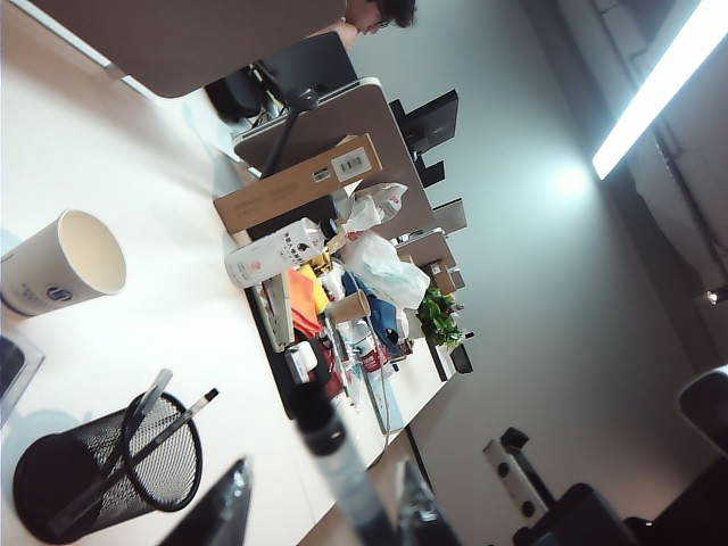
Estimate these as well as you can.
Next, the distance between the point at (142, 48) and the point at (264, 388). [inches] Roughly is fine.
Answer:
20in
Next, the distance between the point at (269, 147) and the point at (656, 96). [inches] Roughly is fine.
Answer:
129in
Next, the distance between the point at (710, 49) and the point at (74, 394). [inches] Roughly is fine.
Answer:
132in
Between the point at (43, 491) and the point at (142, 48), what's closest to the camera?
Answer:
The point at (43, 491)
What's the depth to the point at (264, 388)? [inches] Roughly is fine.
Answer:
32in
